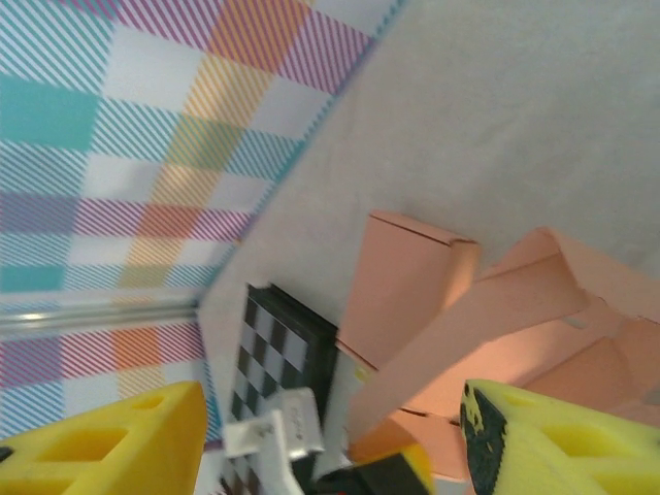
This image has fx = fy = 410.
(1) Can you see whether the point at (631,47) or the point at (222,258) is farther from the camera?
Solution: The point at (222,258).
(2) Taking depth into account, what's the distance between the point at (295,219) and the point at (444,161) in m?
Solution: 0.257m.
(3) Identify whichever of the point at (295,219) and the point at (444,161) lies farther from the camera.
Solution: The point at (295,219).
(4) Calculate the distance from the point at (366,175) to the point at (239,103). (in m)
Solution: 0.186m.
(5) Is the point at (239,103) farther from the camera than the point at (510,151), or is it the other way around?
Solution: The point at (239,103).
